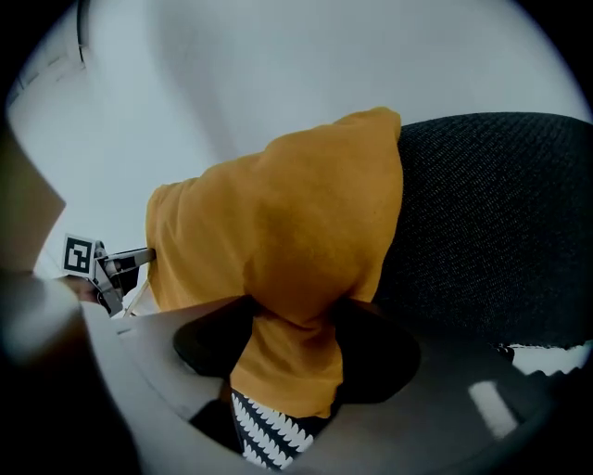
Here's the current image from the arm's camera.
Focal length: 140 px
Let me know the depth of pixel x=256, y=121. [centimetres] 18.9cm
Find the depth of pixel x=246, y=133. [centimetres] 21.4cm
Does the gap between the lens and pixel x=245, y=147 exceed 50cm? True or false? false
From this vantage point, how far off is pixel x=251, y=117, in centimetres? 18.5cm
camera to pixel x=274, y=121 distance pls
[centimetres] 17.5cm
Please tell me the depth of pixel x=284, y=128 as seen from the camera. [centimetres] 17.8cm
